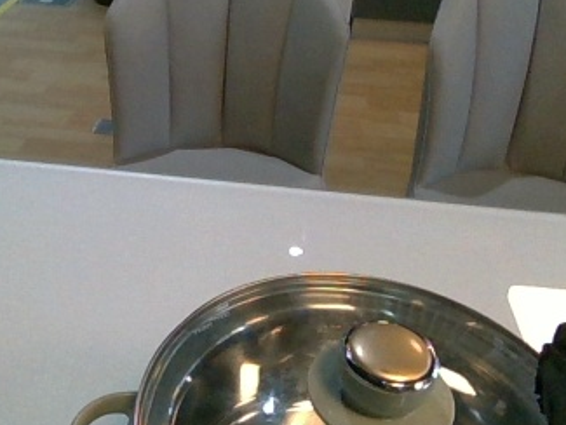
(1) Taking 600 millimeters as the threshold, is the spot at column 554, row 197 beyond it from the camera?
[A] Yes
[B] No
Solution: [A]
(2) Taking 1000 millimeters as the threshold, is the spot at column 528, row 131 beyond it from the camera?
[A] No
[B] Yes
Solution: [B]
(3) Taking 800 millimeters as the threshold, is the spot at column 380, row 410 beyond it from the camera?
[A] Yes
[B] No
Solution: [B]
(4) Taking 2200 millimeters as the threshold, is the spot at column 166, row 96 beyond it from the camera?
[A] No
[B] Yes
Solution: [A]
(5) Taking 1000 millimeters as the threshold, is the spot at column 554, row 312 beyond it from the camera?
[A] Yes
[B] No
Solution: [B]
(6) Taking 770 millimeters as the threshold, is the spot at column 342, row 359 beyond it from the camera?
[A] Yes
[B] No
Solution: [B]
